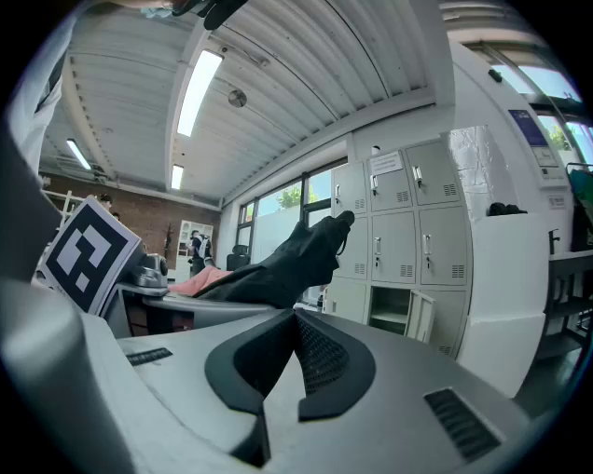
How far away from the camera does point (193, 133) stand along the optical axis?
1.727 metres

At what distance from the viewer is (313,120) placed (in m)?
1.673

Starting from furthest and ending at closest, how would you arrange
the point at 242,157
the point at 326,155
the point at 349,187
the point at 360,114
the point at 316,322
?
the point at 242,157
the point at 326,155
the point at 360,114
the point at 349,187
the point at 316,322

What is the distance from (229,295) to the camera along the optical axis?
0.397 feet

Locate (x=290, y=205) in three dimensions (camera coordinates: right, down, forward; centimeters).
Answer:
(-11.7, -61.3, 267.8)

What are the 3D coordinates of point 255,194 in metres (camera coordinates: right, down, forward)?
(-1.056, -1.093, 3.421)

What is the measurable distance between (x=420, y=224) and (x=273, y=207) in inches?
109.05

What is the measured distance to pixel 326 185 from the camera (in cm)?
212.1

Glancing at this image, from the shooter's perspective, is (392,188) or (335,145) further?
(335,145)

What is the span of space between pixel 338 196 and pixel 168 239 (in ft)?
15.125

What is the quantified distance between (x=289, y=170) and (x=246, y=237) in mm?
2084

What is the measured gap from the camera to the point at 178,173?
2.242m

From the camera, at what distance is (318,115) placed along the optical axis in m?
1.576

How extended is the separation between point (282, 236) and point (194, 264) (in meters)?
2.070

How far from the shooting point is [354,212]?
952mm

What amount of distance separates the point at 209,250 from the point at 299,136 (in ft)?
9.339

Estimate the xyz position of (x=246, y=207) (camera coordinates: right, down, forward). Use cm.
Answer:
(-148.4, -88.8, 400.9)

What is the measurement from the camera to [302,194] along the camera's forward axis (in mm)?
2350

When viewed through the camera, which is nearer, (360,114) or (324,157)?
(360,114)

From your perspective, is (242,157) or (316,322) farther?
(242,157)

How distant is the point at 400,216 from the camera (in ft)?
2.404

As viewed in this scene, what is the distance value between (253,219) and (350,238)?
297.5cm

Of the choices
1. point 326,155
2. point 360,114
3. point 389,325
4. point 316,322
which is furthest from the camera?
point 326,155
